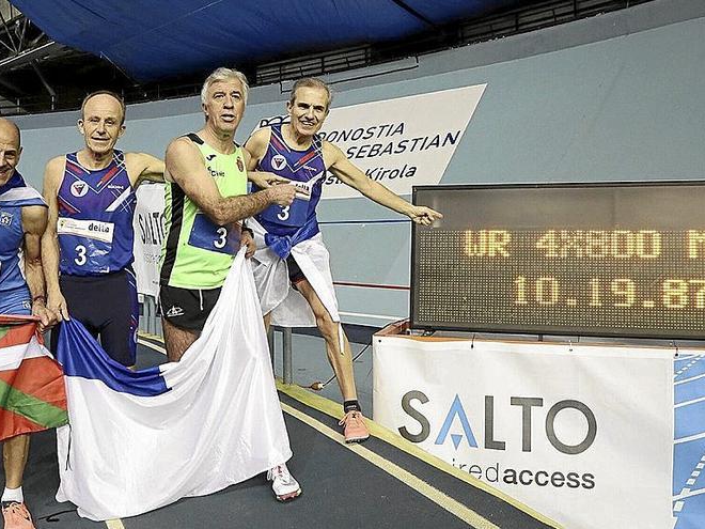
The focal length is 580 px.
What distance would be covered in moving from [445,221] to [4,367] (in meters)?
1.80

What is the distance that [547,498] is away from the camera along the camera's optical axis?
98.5 inches

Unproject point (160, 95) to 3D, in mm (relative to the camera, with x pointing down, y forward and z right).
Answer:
(-3386, 11479, -3851)

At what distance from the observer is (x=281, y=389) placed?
361 centimetres

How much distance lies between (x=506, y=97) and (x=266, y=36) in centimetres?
426

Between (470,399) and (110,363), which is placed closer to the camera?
(110,363)

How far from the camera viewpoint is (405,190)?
22.6ft

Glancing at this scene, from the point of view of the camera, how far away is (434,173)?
22.2ft

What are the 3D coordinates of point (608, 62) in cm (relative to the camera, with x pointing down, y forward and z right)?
(-199, 588, 252)

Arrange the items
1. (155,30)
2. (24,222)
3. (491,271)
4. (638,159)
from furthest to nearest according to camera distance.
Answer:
(155,30) → (638,159) → (491,271) → (24,222)

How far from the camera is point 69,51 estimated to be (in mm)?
13305

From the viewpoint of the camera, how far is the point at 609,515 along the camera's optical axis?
7.99 ft

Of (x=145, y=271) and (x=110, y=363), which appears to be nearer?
(x=110, y=363)

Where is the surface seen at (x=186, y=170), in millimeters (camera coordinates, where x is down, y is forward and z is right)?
(-337, 2058, -597)

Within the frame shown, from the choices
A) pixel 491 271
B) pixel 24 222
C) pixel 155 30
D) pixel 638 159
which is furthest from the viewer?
pixel 155 30

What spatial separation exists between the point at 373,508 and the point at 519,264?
1.15 metres

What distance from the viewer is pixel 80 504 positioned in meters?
1.97

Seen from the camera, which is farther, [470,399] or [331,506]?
[470,399]

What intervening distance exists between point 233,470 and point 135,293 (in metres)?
0.85

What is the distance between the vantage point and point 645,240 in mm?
2384

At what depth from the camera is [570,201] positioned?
2.45 metres

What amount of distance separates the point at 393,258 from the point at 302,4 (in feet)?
12.3

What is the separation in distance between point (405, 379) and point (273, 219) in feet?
3.15
